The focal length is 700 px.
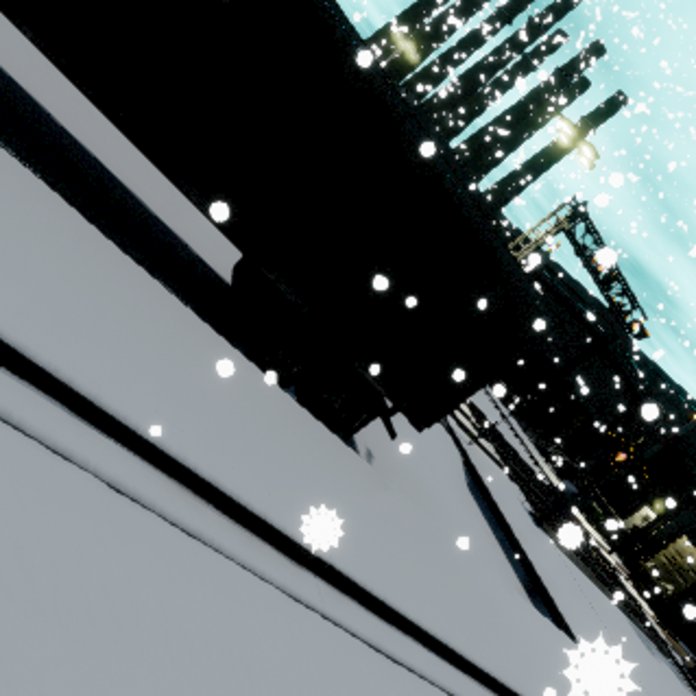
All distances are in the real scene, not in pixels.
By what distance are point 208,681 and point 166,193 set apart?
9689mm

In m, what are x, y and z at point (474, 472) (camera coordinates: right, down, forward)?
(3.47, 3.32, 19.25)

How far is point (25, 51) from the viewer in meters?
10.9

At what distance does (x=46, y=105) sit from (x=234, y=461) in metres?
6.90

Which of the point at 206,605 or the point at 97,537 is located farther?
the point at 206,605

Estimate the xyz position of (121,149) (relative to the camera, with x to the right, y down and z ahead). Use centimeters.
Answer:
(-394, -348, 1201)

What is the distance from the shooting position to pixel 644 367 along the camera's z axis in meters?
54.4

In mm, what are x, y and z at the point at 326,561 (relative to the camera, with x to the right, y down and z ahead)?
(-200, 2018, 6870)

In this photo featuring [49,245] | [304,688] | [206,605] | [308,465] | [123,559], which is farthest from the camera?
[308,465]

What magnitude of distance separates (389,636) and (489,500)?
11509mm

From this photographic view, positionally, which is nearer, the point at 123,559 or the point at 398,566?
the point at 123,559

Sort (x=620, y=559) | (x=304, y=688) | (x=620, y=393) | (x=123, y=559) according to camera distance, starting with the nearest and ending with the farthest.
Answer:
(x=123, y=559), (x=304, y=688), (x=620, y=559), (x=620, y=393)

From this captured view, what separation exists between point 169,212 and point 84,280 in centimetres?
604

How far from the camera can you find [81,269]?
6.44 meters

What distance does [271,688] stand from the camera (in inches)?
207

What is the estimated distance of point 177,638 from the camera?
4734 mm

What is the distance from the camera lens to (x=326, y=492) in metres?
8.06

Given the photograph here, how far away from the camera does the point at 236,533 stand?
613cm

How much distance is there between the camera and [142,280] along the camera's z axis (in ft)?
24.8

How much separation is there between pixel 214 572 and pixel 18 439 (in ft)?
6.11

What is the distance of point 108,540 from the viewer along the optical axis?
4773mm

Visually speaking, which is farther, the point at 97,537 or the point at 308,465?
the point at 308,465

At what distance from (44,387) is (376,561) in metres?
4.37
